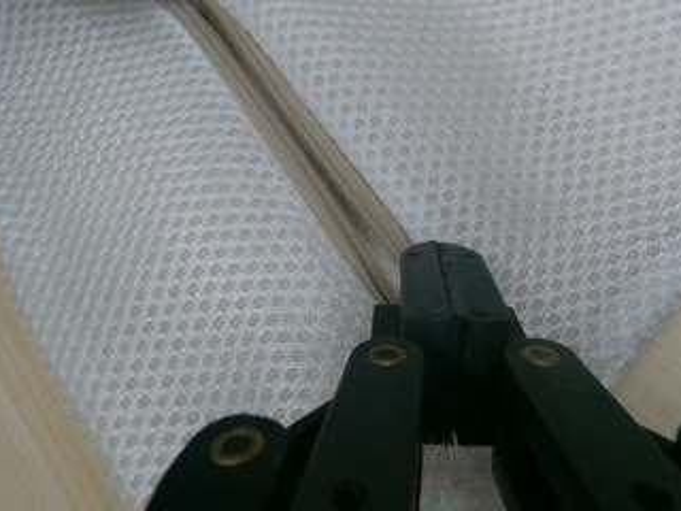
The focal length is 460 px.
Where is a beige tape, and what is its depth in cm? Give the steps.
Position in the image: (299, 160)
Edges: (275, 153), (318, 121)
Size in the image = √((318 − 275)² + (153 − 121)²) = 54 px
Physical size ≈ 1.4 cm
Distance = focal length × physical size ÷ size in the image = 460 × 1.4 ÷ 54 = 11.9 cm
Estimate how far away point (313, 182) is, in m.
0.114
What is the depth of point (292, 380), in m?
0.102
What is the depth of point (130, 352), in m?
0.108
